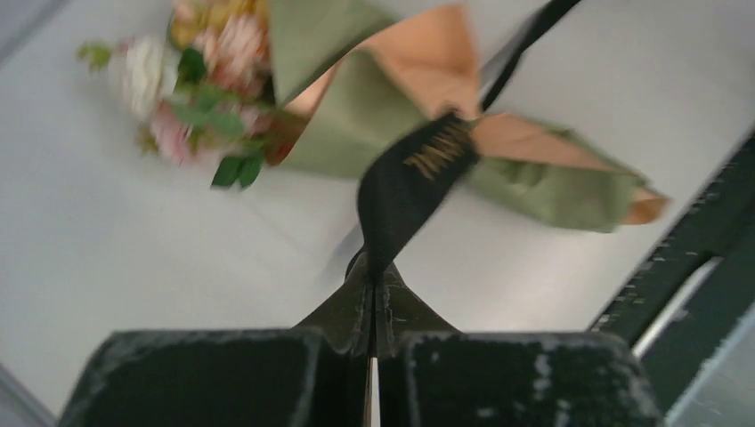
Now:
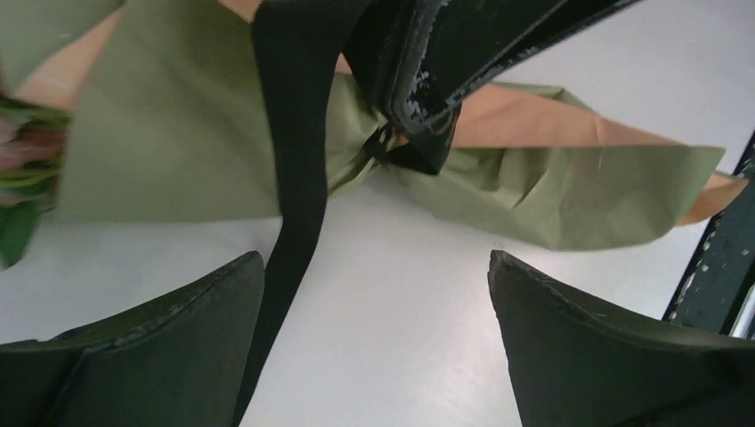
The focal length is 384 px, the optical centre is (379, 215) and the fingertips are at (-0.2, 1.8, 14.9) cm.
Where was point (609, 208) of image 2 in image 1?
[580, 204]
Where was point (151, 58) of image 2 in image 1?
[345, 91]
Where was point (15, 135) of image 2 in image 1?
[261, 118]
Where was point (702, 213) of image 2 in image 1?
[646, 217]
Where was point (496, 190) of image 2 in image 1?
[515, 183]
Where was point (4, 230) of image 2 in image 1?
[245, 169]
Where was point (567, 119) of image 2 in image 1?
[559, 150]
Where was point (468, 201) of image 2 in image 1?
[497, 187]
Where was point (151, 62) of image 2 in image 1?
[344, 94]
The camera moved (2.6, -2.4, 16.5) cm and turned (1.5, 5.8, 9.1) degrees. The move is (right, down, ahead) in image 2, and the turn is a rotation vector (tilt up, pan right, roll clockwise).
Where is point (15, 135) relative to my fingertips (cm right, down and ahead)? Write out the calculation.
Same point in image 1: (261, 118)
Lens distortion: small
Without the rotation = (261, 118) rotated by (-1.5, -5.8, -9.1) degrees = (204, 149)
Parallax in x = 204 - 15 = 189 px
Pixels from centre = 204 - 379 = -175 px
Depth = (focal length * move right - pixels from centre * move ahead) / parallax = (384 * 2.6 - (-175) * 16.5) / 189 = (998.4 - (-2887.5)) / 189 = 3885.9 / 189 = 20.6 cm
Right of the camera ~ -19.7 cm
Down from the camera ~ -4.3 cm
Offset = (right, down, depth) - fingertips = (-19.7, -4.3, 20.6) - (-0.2, 1.8, 14.9) = (-19.5, -6.1, 5.7) cm
Is that point where the fingertips would close? no
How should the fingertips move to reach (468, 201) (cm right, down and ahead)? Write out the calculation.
Same point in image 1: (497, 187)
Lens distortion: small
Without the rotation = (497, 187) rotated by (-1.5, -5.8, -9.1) degrees = (451, 183)
Parallax in y = 183 - 201 = -18 px
Pixels from centre = 183 - 215 = -32 px
Depth = (focal length * move down - pixels from centre * move ahead) / parallax = (384 * (-2.4) - (-32) * 16.5) / (-18) = (-921.6 - (-528)) / (-18) = -393.6 / (-18) = 21.9 cm
Right of the camera = (x - centre x) * depth / focal length = (468 - 379) * 21.9 / 384 = 5.1 cm
Down from the camera = (y - centre y) * depth / focal length = (201 - 215) * 21.9 / 384 = -0.8 cm
Offset = (right, down, depth) - fingertips = (5.1, -0.8, 21.9) - (-0.2, 1.8, 14.9) = (5.3, -2.6, 7.0) cm
Is that point where the fingertips would close? no
